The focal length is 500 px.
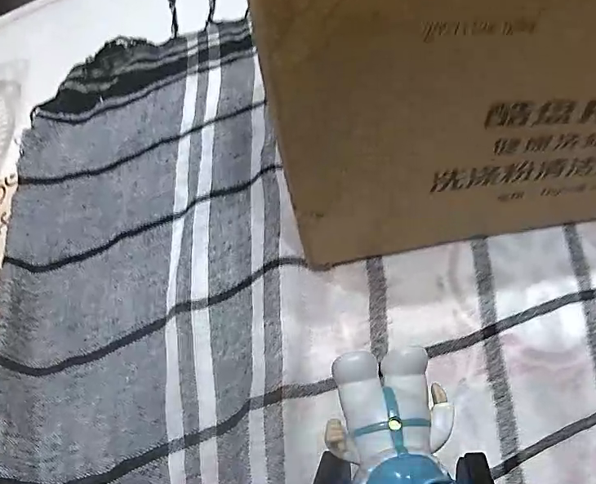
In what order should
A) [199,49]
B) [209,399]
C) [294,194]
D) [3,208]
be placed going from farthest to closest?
[199,49]
[3,208]
[209,399]
[294,194]

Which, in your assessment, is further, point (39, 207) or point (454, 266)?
point (39, 207)

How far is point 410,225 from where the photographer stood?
0.21 metres

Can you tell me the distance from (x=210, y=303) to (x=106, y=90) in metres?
0.20

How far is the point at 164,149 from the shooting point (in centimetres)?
29.2

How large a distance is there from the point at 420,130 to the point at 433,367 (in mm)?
101

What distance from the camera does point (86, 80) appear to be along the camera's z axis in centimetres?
33.8

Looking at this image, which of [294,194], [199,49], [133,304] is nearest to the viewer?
[294,194]

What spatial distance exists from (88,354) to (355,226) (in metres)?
0.14

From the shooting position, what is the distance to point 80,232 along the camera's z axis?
0.886ft

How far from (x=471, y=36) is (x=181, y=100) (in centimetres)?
22.5

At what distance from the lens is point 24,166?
29.6 cm

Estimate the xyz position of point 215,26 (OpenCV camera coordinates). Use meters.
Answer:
(-0.068, -0.166, 0.359)

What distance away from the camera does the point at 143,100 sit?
12.67 inches

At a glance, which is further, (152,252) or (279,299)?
(152,252)

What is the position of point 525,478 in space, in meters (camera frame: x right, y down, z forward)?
(0.091, 0.095, 0.171)

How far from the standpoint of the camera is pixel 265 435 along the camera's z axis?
18.7 cm

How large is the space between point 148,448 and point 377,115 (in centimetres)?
16.4

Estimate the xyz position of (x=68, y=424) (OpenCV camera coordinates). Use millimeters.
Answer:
(-115, 80, 213)

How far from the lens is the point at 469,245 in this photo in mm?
231

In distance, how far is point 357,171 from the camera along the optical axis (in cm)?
17.7

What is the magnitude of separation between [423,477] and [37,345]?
0.724 feet

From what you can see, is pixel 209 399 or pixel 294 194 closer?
pixel 294 194
